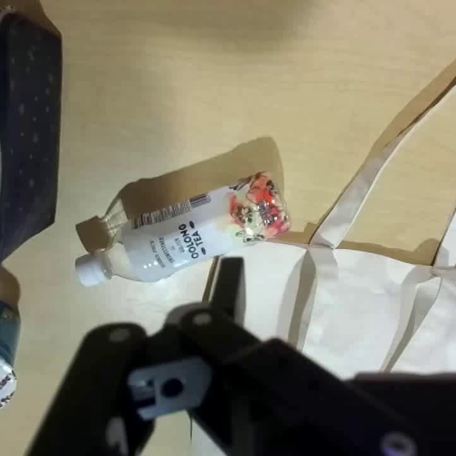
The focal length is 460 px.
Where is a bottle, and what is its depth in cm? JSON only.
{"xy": [230, 217], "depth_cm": 44.3}
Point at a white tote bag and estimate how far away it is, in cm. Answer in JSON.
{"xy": [374, 312], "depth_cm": 57.8}
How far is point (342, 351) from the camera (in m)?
0.571
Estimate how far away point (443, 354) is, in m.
0.605
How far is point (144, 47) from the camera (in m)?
0.412
